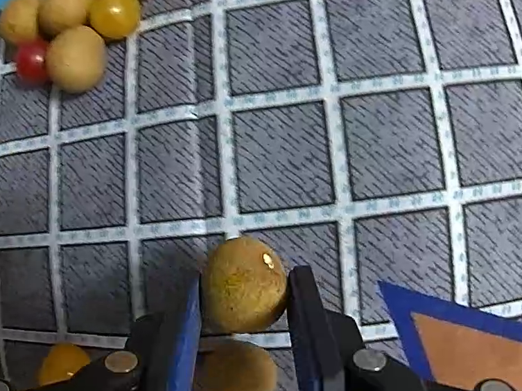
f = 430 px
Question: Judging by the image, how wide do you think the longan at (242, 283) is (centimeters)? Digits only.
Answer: 2.3

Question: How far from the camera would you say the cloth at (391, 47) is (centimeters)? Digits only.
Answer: 14.7

